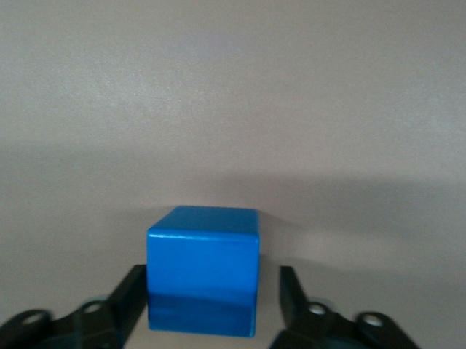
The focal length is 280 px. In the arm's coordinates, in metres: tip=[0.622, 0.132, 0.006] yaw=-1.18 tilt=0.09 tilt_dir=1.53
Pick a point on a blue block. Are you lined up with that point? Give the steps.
Blue block: pixel (202, 249)
Going straight down, the gripper lands at: (216, 278)
Offset right in the image ≈ 0.000 m
Offset up in the image ≈ 0.031 m
Image right, in the arm's axes = (cos(yaw), sin(yaw)) = (cos(-1.18), sin(-1.18)) = (0.381, -0.925)
Image up, in the arm's axes = (-sin(yaw), cos(yaw)) = (0.925, 0.381)
Move = offset right × image right + offset up × image up = 0.000 × (0.381, -0.925) + 0.031 × (0.925, 0.381) = (0.029, 0.012) m
New position = tip + move = (0.622, 0.132) + (0.029, 0.012) = (0.651, 0.144) m
Length of the move = √(0.029² + 0.012²) = 0.031 m
Lined up (within 0.02 m)? 0.031 ≥ 0.02, so no
